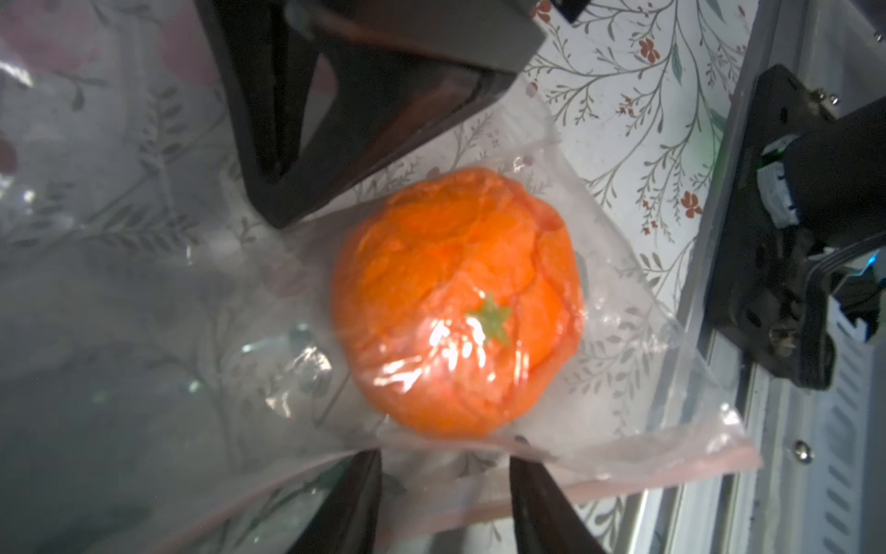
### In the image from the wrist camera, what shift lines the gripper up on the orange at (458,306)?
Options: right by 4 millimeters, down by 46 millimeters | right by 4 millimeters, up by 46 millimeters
right by 4 millimeters, up by 46 millimeters

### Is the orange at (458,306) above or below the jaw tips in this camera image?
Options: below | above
above

